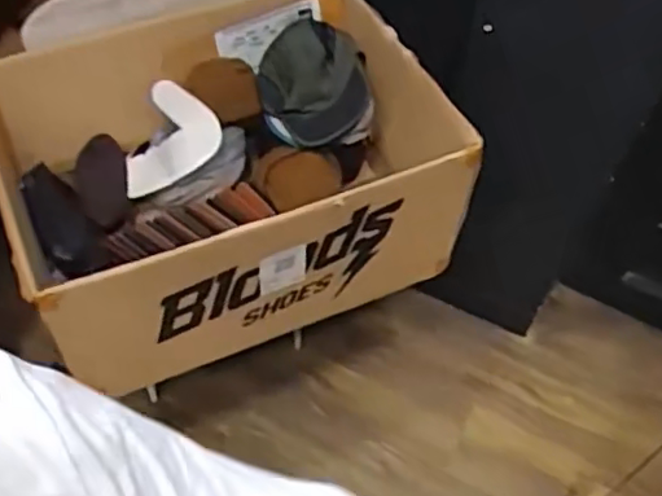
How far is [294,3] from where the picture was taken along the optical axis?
4.270 ft

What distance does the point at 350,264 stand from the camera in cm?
121.5

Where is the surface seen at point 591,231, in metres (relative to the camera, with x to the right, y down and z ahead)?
(0.592, -0.038, 1.727)

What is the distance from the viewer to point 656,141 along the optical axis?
1.443 meters

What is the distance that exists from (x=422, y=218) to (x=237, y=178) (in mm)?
353

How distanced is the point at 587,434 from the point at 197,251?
43.35 inches

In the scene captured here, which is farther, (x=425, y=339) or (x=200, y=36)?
(x=425, y=339)

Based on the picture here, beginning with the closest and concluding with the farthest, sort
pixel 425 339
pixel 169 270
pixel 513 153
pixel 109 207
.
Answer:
pixel 169 270, pixel 109 207, pixel 513 153, pixel 425 339

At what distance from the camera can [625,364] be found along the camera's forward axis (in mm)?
1817

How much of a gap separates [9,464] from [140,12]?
1164mm

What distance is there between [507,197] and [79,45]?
38.00 inches

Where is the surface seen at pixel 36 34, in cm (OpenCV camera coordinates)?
(-49.3, -35.8, 125.8)

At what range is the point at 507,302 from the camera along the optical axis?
6.127 ft

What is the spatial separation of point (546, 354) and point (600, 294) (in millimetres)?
207

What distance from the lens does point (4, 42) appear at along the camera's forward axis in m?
1.155

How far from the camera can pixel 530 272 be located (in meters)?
1.884

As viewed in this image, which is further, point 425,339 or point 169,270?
point 425,339

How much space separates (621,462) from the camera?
1637 millimetres

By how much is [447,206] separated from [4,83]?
786mm

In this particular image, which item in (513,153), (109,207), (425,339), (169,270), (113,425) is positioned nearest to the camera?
(113,425)

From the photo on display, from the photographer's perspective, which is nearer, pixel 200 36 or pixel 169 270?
pixel 169 270

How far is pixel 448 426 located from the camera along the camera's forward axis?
171.2 centimetres

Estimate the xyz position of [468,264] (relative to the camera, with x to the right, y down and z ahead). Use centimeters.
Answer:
(34.2, 4.2, 188.3)
